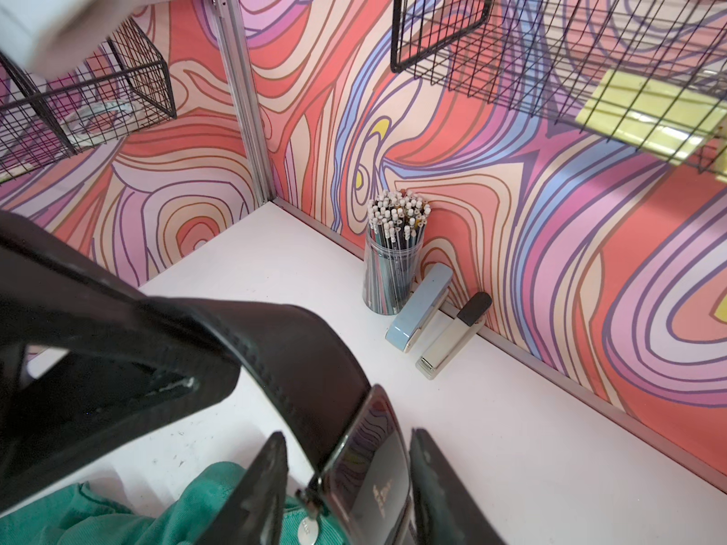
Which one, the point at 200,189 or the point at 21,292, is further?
the point at 200,189

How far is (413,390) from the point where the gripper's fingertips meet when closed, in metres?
0.385

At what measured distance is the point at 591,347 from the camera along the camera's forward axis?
0.455 metres

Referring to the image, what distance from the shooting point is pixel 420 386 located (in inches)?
18.11

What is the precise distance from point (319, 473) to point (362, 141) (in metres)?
0.486

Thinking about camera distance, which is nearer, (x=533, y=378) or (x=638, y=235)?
(x=638, y=235)

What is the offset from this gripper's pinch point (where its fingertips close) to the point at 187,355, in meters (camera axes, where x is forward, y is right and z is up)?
(0.003, -0.055, 0.025)

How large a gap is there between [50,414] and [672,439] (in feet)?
2.159

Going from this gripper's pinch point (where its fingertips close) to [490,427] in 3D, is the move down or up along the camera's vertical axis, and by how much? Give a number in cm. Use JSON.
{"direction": "down", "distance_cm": 15.0}

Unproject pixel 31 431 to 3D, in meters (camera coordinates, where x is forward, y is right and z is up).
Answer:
(0.082, -0.094, -0.042)

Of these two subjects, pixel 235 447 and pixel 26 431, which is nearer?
pixel 26 431

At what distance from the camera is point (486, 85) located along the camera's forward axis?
0.357m

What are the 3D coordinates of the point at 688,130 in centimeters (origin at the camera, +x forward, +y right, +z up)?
(14.2, 14.4, 5.9)

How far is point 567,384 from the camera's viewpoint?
0.485 m

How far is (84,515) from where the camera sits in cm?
32.5

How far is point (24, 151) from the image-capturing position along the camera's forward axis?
1.159 feet

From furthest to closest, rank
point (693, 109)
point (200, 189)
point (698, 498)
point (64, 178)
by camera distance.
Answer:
point (200, 189) → point (64, 178) → point (698, 498) → point (693, 109)

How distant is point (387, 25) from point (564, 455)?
0.565 meters

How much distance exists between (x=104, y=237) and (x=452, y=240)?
60.0cm

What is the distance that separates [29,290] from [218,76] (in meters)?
0.613

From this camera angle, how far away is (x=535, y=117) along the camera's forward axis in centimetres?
34.9

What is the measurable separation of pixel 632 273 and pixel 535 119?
0.672 ft

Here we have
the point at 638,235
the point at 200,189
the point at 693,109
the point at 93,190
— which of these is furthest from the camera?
the point at 200,189

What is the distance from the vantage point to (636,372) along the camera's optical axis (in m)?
0.428

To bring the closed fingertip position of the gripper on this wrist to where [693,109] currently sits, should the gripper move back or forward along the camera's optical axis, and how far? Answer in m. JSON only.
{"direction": "forward", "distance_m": 0.043}

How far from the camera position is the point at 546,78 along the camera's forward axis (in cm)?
32.2

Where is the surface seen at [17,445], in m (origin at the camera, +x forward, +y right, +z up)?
(0.079, -0.093, -0.044)
